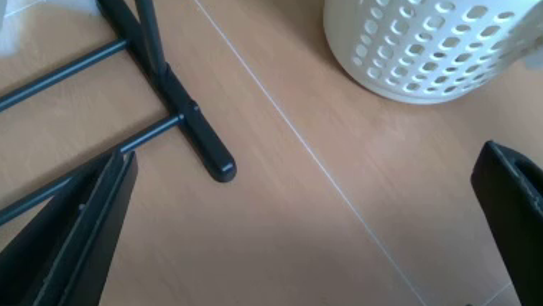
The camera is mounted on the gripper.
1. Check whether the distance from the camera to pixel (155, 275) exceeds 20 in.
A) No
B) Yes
B) Yes
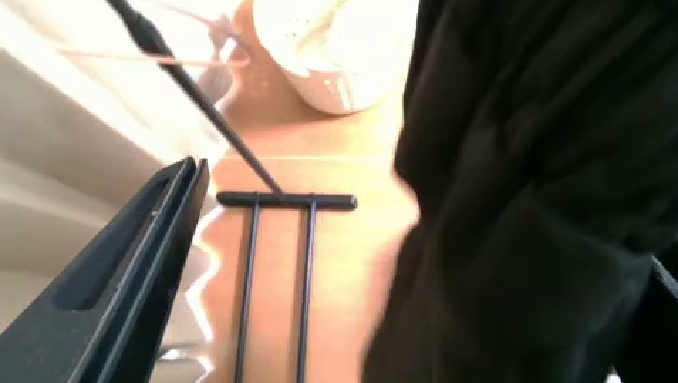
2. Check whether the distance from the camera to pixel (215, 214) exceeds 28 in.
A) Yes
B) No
A) Yes
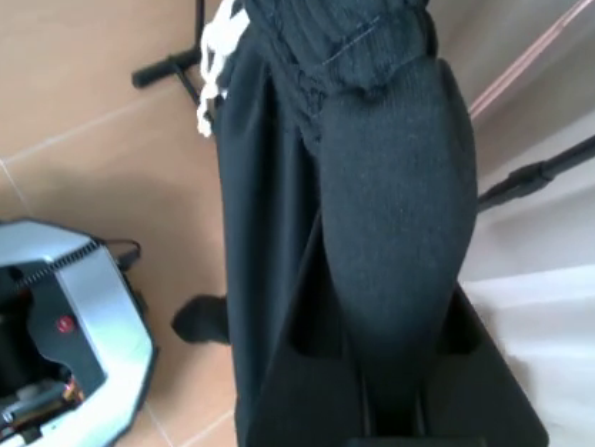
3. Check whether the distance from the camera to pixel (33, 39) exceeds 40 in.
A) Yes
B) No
A) Yes
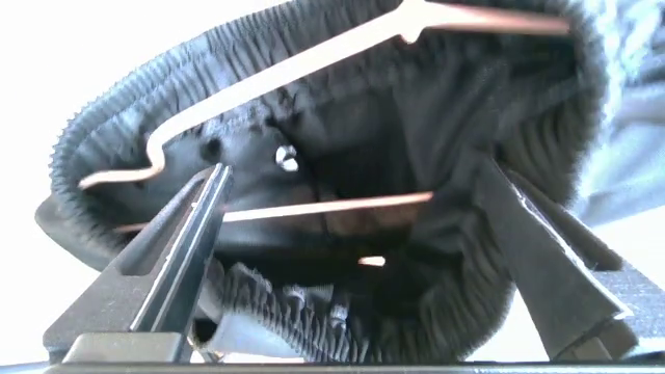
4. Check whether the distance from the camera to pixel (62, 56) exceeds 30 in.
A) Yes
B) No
B) No
